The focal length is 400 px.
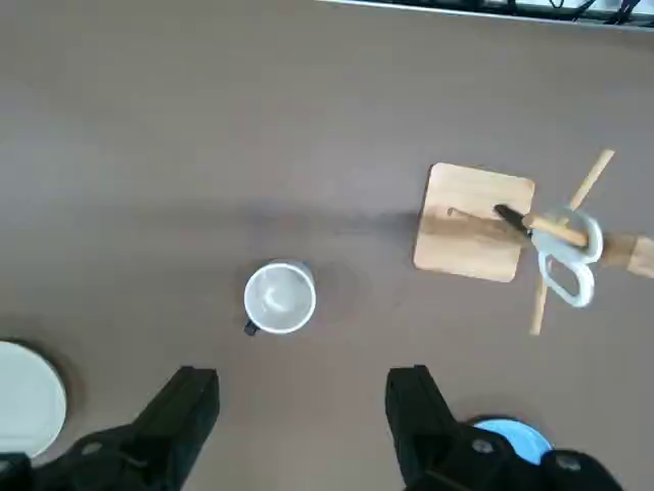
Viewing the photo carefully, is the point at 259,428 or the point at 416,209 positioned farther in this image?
the point at 259,428

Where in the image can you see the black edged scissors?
[567,255]

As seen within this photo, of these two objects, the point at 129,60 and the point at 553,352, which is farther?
the point at 553,352

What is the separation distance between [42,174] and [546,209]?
2.522 ft

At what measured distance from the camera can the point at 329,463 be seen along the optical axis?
0.653m

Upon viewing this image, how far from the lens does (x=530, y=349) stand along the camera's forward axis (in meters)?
0.633

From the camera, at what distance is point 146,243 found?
0.606 m

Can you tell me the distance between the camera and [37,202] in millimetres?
596

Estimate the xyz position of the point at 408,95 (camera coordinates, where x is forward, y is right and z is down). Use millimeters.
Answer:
(584, 116, -228)

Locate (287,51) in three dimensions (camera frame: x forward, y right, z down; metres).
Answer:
(0.574, -0.062, -0.289)

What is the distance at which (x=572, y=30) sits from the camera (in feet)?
1.885

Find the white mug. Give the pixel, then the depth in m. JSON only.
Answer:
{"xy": [279, 296], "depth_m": 0.604}

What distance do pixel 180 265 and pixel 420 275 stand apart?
373 millimetres

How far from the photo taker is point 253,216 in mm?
603

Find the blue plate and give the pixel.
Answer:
[505, 430]

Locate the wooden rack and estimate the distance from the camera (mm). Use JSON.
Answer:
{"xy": [471, 220], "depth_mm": 595}

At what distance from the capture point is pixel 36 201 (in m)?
0.596

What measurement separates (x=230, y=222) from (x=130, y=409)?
34.9 cm

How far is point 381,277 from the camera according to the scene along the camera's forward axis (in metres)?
0.617

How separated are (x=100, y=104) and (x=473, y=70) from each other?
554mm

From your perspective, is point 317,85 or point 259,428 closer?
point 317,85
